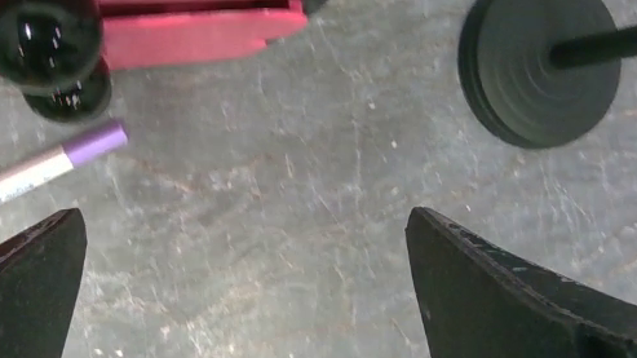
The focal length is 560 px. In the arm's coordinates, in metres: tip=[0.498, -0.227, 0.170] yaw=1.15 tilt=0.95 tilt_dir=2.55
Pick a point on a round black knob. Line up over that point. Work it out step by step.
Round black knob: at (40, 23)
Spot straight below the gripper: (179, 202)
Error right in the image ≈ -0.051 m
Error up in the image ≈ 0.048 m
Image right, in the arm's axes = (cos(yaw), sin(yaw)) = (cos(1.15), sin(1.15)) = (0.408, 0.913)
Image up, in the arm's axes = (-sin(yaw), cos(yaw)) = (-0.913, 0.408)
Move = error right · image right + error up · image up = -0.051 · (0.408, 0.913) + 0.048 · (-0.913, 0.408) = (-0.065, -0.027) m
Target = tip + move = (0.498, -0.227) + (-0.065, -0.027) = (0.433, -0.254) m
Length of the move = √((-0.065)² + (-0.027)²) = 0.070 m
Already lined up (within 0.02 m)? 0.070 ≥ 0.02, so no
